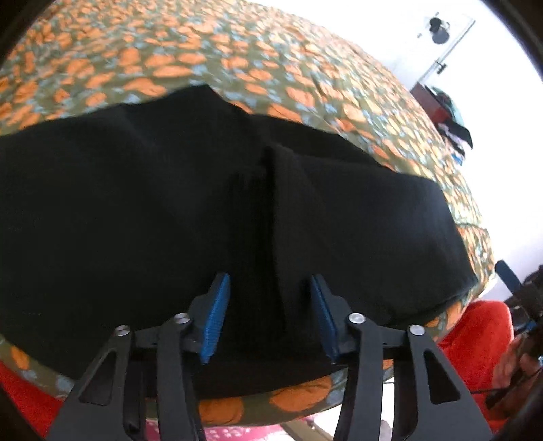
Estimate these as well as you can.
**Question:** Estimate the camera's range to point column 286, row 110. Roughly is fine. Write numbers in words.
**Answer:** Twenty-four centimetres

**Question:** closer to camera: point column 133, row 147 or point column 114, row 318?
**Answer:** Point column 114, row 318

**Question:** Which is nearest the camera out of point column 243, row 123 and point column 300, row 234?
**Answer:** Point column 300, row 234

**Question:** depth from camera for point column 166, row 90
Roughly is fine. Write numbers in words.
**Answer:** Nineteen centimetres

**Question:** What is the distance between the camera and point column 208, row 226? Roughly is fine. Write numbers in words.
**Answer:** Thirteen centimetres

